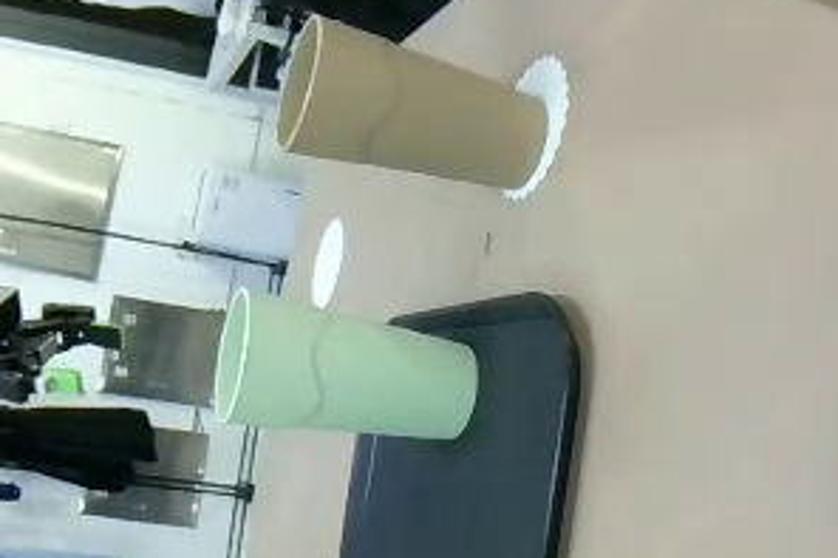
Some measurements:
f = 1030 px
Question: How wide does the mint green cup measure in inches?
Answer: 2.8 inches

Question: If I'm looking through this camera, how far away is the mint green cup in inches?
Answer: Maybe 24.0 inches.

Question: Can u tell how long the mint green cup is
(Unit: inches)
Answer: About 6.8 inches.

